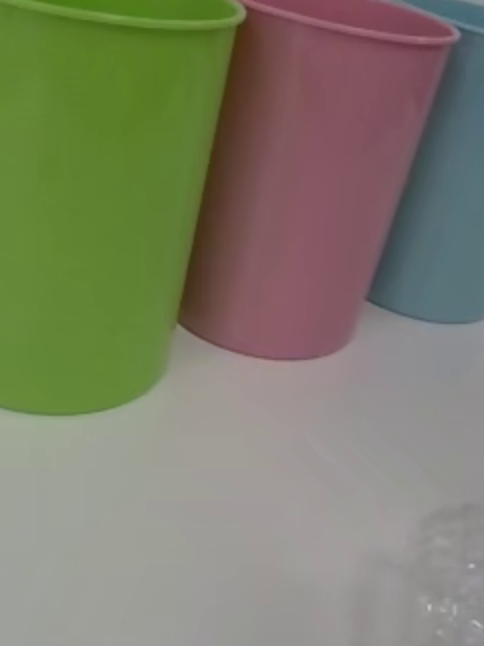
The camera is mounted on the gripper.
Find the green bin and give the pixel.
x=63, y=177
